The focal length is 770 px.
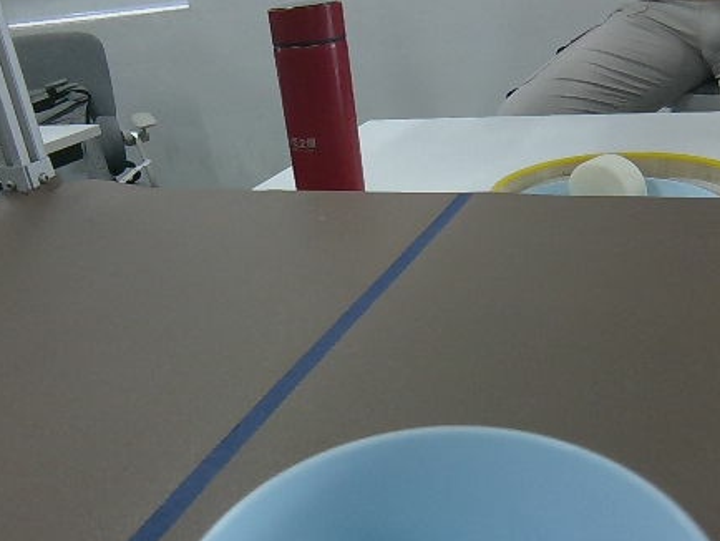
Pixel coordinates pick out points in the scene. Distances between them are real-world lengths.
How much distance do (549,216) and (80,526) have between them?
0.33m

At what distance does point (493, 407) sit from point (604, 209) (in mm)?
225

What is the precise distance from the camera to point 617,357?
0.32 m

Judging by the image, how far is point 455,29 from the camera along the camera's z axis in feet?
7.65

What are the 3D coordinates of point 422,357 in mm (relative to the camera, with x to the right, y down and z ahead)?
(28, 39, 340)

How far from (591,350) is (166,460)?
18.0 cm

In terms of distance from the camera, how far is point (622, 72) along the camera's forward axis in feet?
4.38

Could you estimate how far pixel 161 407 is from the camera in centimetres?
33.1

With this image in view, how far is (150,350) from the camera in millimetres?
381

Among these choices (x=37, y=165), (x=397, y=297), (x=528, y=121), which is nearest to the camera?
(x=397, y=297)

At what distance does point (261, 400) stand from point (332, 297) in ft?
0.33

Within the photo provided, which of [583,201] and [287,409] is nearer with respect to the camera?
[287,409]

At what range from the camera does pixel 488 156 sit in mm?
1006

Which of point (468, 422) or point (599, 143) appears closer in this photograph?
point (468, 422)

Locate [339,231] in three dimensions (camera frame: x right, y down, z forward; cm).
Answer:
(-1.3, -2.5, 50.4)

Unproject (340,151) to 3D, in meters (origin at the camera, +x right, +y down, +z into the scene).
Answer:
(-0.017, -0.105, 0.694)

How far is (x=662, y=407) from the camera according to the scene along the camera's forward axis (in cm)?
28.2

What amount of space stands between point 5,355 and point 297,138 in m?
0.36

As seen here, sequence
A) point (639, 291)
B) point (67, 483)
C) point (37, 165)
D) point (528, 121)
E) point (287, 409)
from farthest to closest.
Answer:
point (528, 121)
point (37, 165)
point (639, 291)
point (287, 409)
point (67, 483)

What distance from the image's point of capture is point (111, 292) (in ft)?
1.50

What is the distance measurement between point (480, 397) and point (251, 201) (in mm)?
330

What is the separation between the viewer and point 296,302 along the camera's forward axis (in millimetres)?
412
